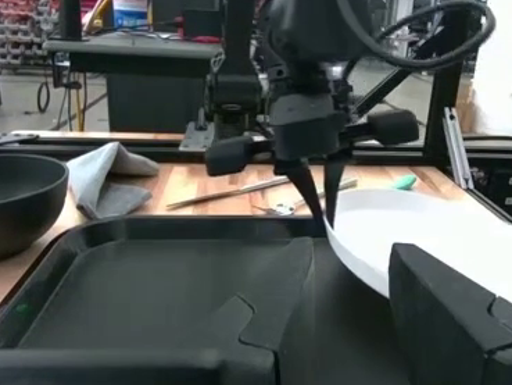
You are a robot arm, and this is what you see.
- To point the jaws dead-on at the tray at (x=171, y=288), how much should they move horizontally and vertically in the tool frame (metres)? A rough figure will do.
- 0.14 metres to the left, 0.18 metres down
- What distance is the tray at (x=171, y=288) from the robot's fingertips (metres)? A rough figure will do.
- 0.34 metres
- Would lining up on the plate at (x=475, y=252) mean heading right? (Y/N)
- Y
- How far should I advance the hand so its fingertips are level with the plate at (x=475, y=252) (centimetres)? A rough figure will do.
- 32 centimetres
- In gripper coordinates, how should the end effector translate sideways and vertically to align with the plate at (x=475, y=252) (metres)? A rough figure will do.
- 0.16 metres to the right, 0.18 metres down
